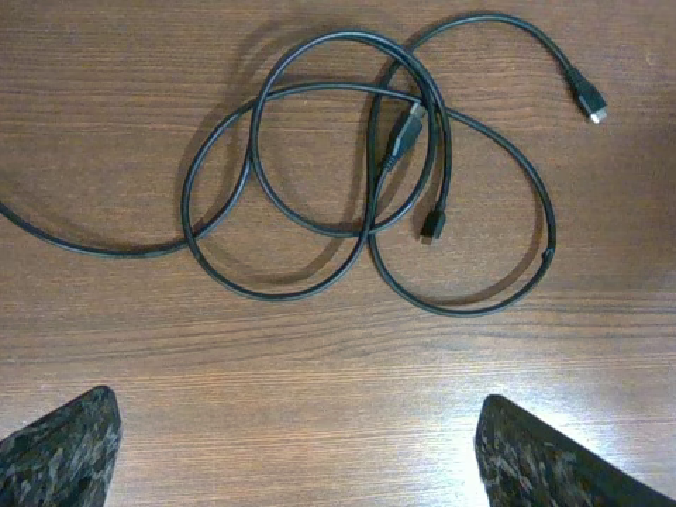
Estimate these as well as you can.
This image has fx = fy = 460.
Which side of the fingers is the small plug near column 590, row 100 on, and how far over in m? 0.219 meters right
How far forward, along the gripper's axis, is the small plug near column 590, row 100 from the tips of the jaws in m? 0.298 meters
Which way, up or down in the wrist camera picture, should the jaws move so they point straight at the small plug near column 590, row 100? up
